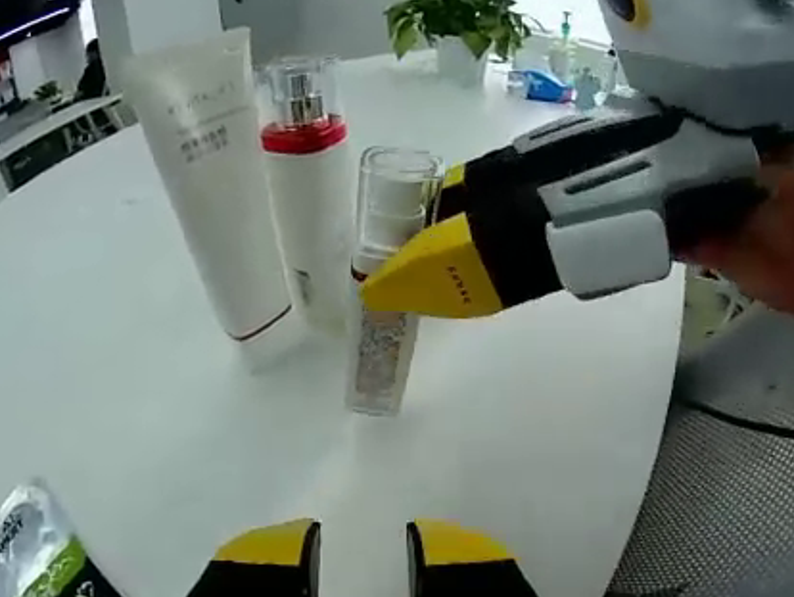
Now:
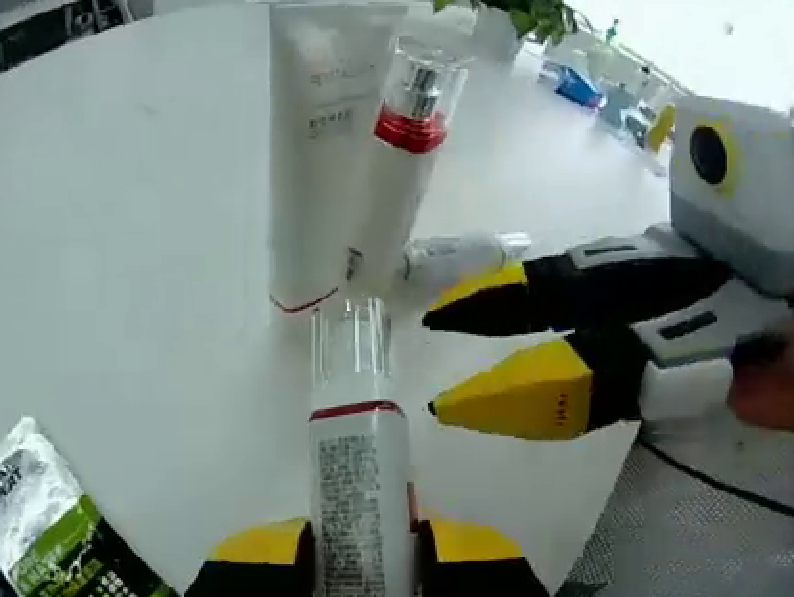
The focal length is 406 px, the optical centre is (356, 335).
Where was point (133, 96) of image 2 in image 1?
[120, 196]
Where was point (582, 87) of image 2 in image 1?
[549, 85]
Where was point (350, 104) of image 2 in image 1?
[219, 123]
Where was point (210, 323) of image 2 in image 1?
[185, 372]
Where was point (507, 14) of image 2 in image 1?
[460, 39]
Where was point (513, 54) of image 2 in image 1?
[480, 78]
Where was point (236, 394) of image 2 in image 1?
[208, 431]
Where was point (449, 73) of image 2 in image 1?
[325, 72]
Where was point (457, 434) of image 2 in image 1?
[444, 436]
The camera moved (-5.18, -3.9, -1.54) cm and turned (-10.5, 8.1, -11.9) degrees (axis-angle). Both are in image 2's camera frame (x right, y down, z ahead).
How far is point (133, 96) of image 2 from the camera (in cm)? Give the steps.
Match in image 1: (120, 196)
Lens distortion: too large to triangulate
Depth by eye ≈ 39.7 cm
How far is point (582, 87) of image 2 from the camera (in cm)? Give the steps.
Match in image 1: (549, 85)
Lens distortion: too large to triangulate
Depth by eye ≈ 69.1 cm
